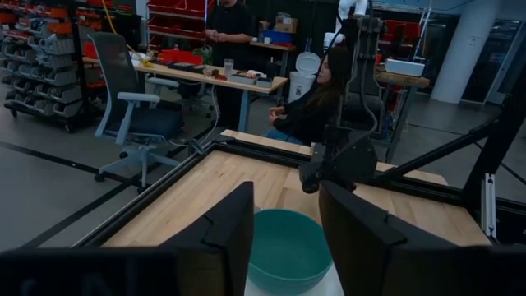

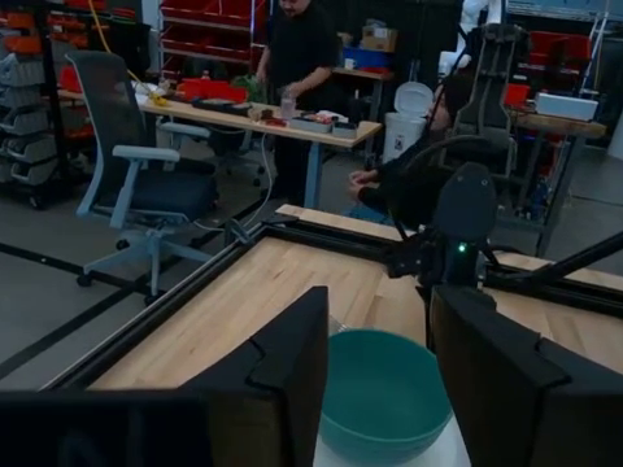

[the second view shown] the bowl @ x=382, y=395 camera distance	18 inches
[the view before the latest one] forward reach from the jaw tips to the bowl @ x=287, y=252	11 inches
